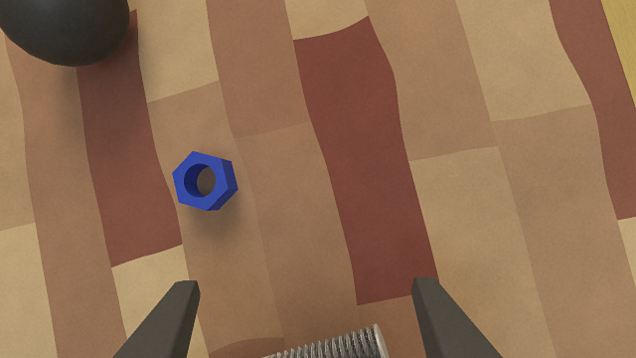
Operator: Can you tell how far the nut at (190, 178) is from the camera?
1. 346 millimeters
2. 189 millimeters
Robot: 2
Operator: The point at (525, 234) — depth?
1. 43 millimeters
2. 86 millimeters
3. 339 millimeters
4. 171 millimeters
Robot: 4
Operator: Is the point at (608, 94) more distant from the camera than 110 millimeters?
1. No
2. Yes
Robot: 2
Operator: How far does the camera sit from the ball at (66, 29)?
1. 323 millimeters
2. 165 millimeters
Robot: 2
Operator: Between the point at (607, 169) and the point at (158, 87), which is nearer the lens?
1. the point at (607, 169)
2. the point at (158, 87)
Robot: 1
